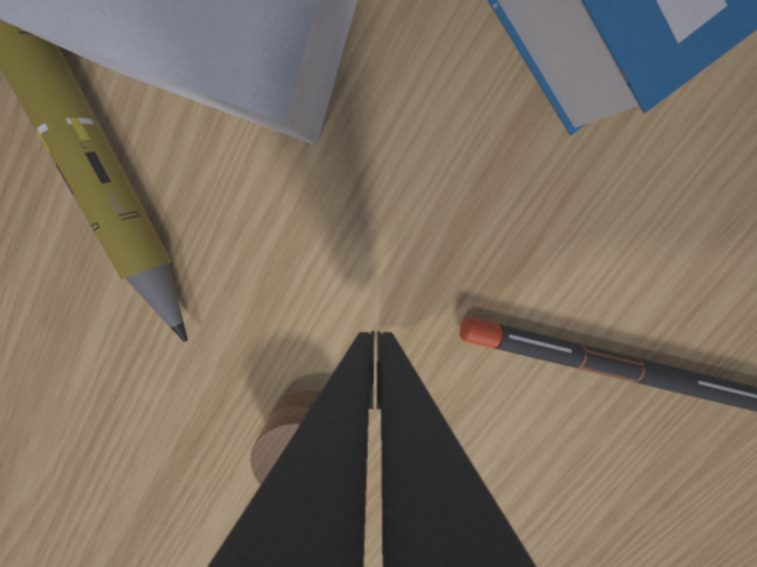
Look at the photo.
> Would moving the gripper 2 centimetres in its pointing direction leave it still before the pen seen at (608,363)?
No.
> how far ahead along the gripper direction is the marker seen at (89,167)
1.0 centimetres.
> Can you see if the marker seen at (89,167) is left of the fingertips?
Yes.
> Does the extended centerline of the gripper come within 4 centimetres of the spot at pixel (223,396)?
No.
